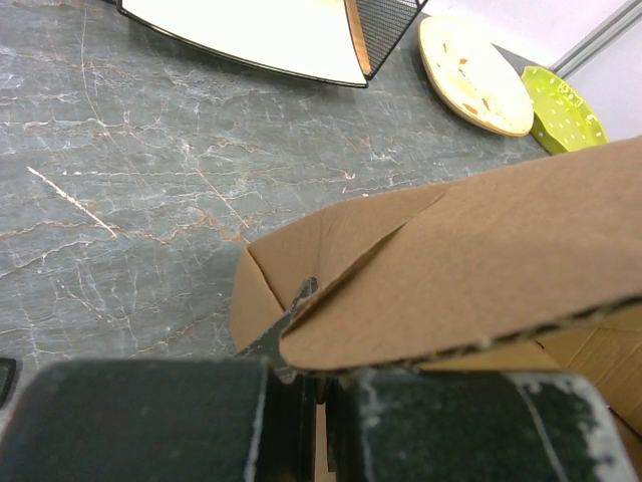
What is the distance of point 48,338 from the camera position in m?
0.211

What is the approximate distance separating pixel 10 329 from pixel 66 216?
0.236 ft

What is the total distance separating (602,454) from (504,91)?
619mm

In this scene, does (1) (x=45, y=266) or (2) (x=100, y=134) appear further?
(2) (x=100, y=134)

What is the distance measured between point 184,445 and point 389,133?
42.1cm

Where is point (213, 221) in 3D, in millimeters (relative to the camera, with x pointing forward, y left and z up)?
(284, 82, 15)

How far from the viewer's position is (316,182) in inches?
13.57

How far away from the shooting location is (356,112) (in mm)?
411

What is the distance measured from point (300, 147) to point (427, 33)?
0.292 m

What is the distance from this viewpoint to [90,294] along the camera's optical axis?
0.229 metres

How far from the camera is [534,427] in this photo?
31 millimetres

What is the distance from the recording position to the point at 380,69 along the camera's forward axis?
465mm

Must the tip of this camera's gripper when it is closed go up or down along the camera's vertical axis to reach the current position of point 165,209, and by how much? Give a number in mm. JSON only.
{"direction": "up", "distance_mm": 41}

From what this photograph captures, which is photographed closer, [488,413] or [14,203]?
[488,413]

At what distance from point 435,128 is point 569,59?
0.478 m

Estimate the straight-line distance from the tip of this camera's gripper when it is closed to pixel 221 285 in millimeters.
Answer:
137

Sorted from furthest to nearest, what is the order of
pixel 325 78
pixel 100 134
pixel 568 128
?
1. pixel 568 128
2. pixel 325 78
3. pixel 100 134

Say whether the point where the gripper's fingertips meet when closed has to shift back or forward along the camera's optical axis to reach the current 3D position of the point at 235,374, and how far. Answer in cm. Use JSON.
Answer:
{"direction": "back", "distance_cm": 11.5}

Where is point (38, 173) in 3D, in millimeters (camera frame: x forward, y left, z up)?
(244, 181, 43)

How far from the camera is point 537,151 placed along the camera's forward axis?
0.557m

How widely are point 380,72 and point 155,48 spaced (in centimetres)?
25.1

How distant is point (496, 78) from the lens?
562mm

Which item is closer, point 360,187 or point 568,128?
point 360,187

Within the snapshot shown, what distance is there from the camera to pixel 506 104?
547 mm

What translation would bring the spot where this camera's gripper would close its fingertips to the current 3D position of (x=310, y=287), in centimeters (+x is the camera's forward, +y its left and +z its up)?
(-1.5, 0.4, 0.3)

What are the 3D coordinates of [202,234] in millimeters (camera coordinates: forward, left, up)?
(276, 88, 5)

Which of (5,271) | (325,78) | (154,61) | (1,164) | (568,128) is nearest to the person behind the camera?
(5,271)
